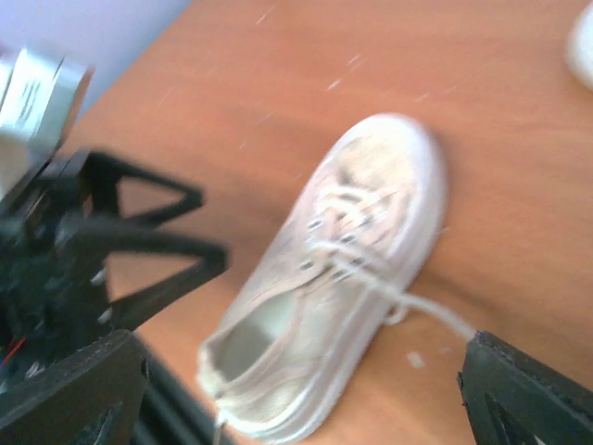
Prompt: Along the viewing direction, how far away is the spot at pixel (307, 258)?
Response: 9.1 in

Prompt: For this image, determine the depth of the spot at pixel (426, 222).
Response: 9.3 in

Prompt: Which object has the greater depth, the spot at pixel (431, 37) or the spot at pixel (450, 285)?
Response: the spot at pixel (431, 37)

Prompt: What distance separates the spot at pixel (273, 397) from the camera?
Response: 7.9 in

